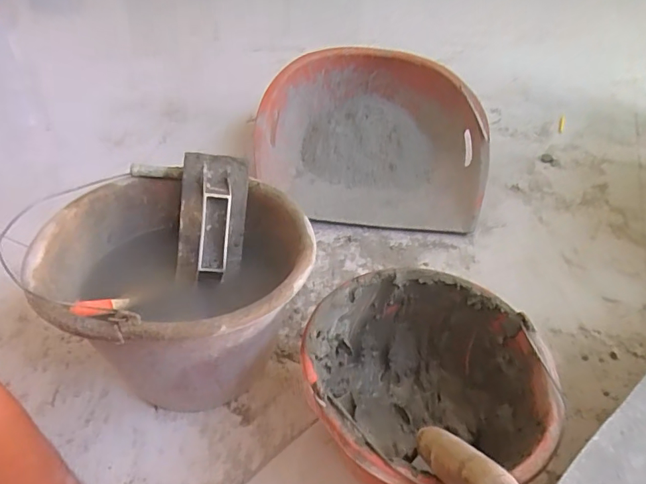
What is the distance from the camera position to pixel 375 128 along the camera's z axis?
3.205 ft

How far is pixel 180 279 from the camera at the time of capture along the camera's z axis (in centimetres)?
56.2

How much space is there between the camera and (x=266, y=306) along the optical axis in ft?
1.465

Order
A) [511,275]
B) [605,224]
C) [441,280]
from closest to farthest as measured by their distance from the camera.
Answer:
[441,280]
[511,275]
[605,224]

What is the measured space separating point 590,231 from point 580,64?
2.773 feet

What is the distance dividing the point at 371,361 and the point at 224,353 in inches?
7.36

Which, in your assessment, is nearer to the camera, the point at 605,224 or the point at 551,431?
the point at 551,431

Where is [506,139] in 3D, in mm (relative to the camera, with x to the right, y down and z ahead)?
(420, -235, 1083)

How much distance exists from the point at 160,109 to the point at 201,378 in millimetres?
871

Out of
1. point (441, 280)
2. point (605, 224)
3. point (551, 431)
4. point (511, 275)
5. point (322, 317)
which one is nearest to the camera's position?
point (551, 431)

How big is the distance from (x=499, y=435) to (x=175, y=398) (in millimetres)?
347

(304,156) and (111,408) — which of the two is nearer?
(111,408)

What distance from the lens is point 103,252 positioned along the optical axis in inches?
22.73

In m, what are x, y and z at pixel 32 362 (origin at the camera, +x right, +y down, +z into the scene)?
(-0.376, 0.156, 0.612)

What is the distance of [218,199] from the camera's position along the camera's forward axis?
0.530 meters

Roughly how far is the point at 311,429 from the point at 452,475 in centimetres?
24.6

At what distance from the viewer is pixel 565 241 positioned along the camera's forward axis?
822mm

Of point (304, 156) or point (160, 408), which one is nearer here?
point (160, 408)

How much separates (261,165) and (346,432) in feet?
1.912

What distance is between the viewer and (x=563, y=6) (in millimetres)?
1436

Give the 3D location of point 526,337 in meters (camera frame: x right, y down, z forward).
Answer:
(0.205, 0.096, 0.477)

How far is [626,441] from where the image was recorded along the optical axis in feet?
1.169

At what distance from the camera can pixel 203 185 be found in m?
0.549
